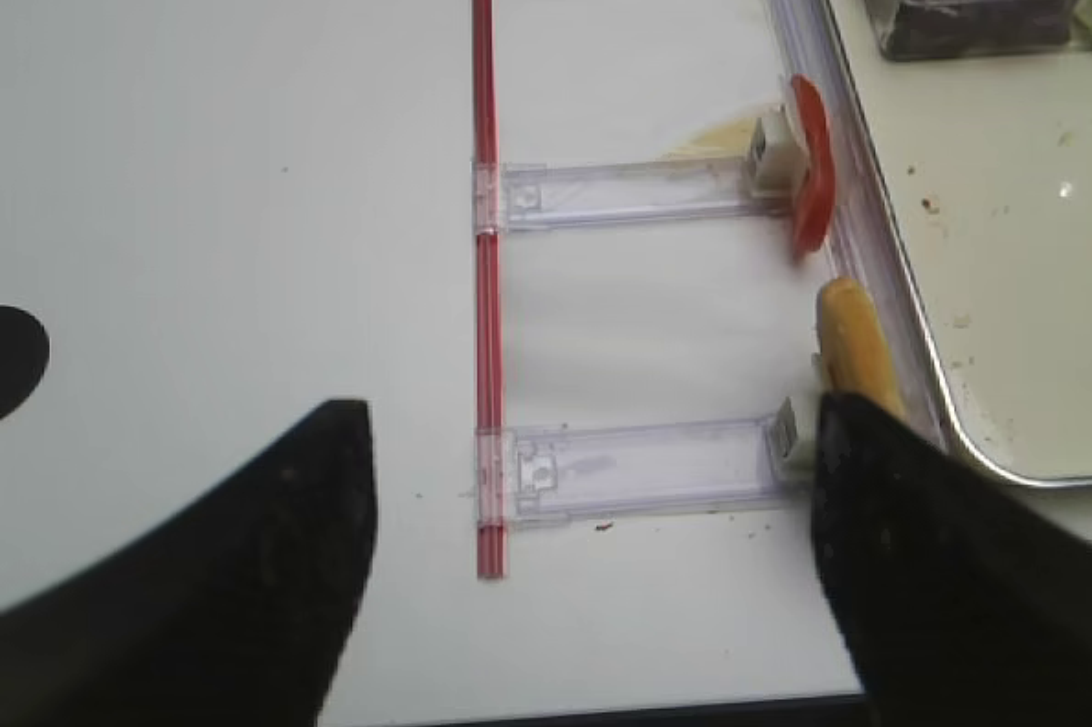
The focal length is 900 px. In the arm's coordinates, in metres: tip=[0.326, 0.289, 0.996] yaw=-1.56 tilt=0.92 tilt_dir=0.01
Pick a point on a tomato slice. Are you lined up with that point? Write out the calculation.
Tomato slice: at (817, 193)
Where the gripper would land if it went straight down: (589, 678)
Error right in the picture ≈ 0.099 m
Error up in the picture ≈ 0.179 m
Picture right, in the arm's axes = (cos(yaw), sin(yaw)) = (cos(-1.56), sin(-1.56)) = (0.011, -1.000)
Picture up, in the arm's axes = (-sin(yaw), cos(yaw)) = (1.000, 0.011)
Move = error right · picture right + error up · picture up = 0.099 · (0.011, -1.000) + 0.179 · (1.000, 0.011) = (0.180, -0.097) m
New position = tip + move = (0.326, 0.289) + (0.180, -0.097) = (0.506, 0.192) m
Distance to move = √(0.180² + (-0.097)²) = 0.204 m
Lined up (within 0.02 m)? 0.204 ≥ 0.02, so no
